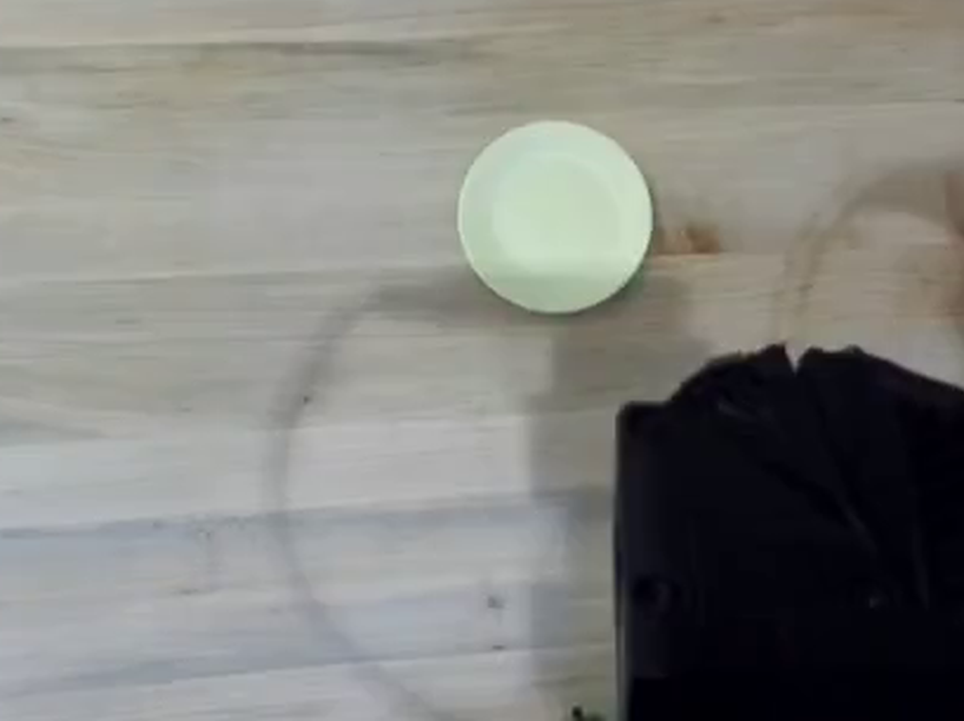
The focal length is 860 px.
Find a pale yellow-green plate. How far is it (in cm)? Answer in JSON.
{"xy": [555, 203], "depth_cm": 51.4}
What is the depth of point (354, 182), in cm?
50.8
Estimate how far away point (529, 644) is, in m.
0.504
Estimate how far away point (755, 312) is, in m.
0.525
